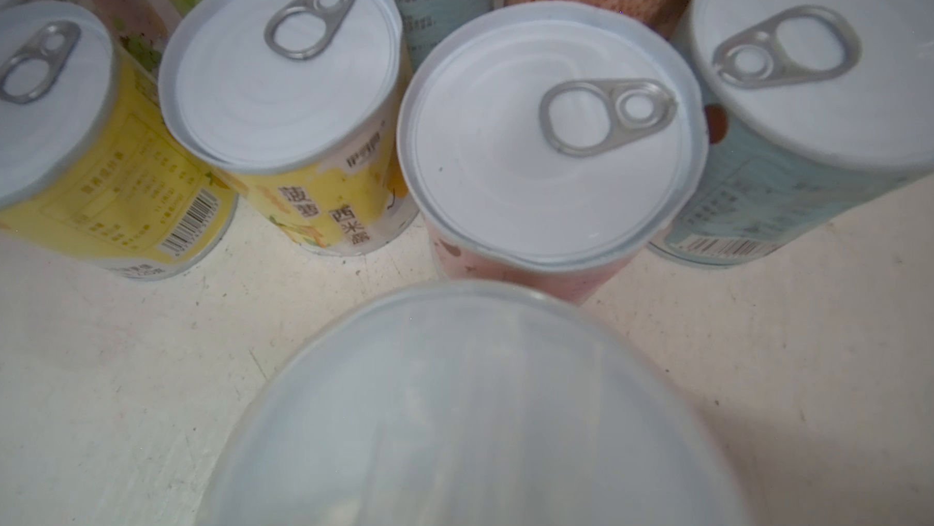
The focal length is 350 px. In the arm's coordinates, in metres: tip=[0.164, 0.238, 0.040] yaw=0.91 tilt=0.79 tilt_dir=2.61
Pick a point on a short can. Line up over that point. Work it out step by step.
Short can: at (81, 176)
Going straight down, the gripper lands at: (446, 465)
Error right in the image ≈ -0.106 m
Error up in the image ≈ 0.083 m
Image right, in the arm's axes = (cos(yaw), sin(yaw)) = (cos(0.91), sin(0.91)) = (0.614, 0.790)
Image up, in the arm's axes = (-sin(yaw), cos(yaw)) = (-0.790, 0.614)
Move = error right · image right + error up · image up = -0.106 · (0.614, 0.790) + 0.083 · (-0.790, 0.614) = (-0.131, -0.033) m
New position = tip + move = (0.164, 0.238) + (-0.131, -0.033) = (0.033, 0.205) m
Length of the move = √((-0.131)² + (-0.033)²) = 0.135 m
Lined up before moving (within 0.02 m)? 0.135 ≥ 0.02, so no
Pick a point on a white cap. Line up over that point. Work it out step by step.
White cap: at (833, 128)
Going straight down, the gripper lands at: (446, 465)
Error right in the image ≈ 0.098 m
Error up in the image ≈ 0.078 m
Image right, in the arm's axes = (cos(yaw), sin(yaw)) = (cos(0.91), sin(0.91)) = (0.614, 0.790)
Image up, in the arm's axes = (-sin(yaw), cos(yaw)) = (-0.790, 0.614)
Move = error right · image right + error up · image up = 0.098 · (0.614, 0.790) + 0.078 · (-0.790, 0.614) = (-0.001, 0.125) m
New position = tip + move = (0.164, 0.238) + (-0.001, 0.125) = (0.163, 0.363) m
Length of the move = √((-0.001)² + 0.125²) = 0.125 m
Lined up before moving (within 0.02 m)? 0.125 ≥ 0.02, so no
